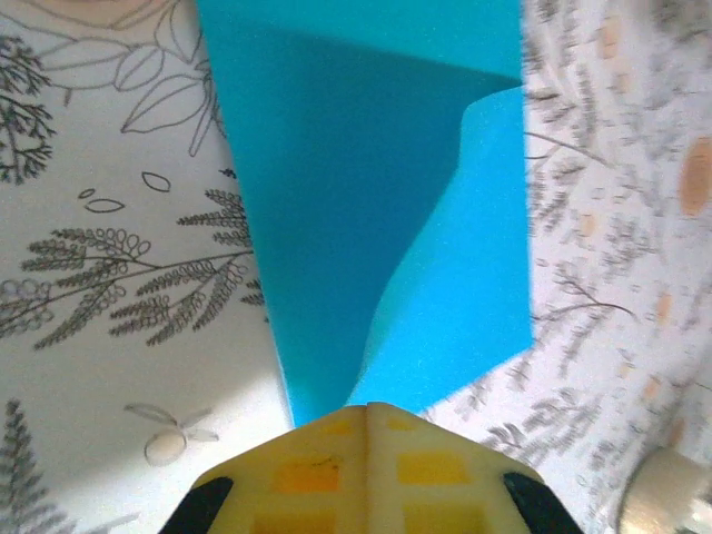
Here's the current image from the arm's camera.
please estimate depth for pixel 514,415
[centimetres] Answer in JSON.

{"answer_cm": 16.8}

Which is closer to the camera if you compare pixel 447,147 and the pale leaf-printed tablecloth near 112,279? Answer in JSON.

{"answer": "pale leaf-printed tablecloth near 112,279"}

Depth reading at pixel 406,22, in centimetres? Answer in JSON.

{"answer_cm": 10.8}

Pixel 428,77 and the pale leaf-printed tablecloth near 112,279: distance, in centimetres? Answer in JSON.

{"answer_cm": 9.0}

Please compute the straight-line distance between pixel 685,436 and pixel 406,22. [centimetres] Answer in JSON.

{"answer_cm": 31.7}

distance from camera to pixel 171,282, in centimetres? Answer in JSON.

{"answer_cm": 9.0}

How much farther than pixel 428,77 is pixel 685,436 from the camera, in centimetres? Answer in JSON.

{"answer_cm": 16.7}

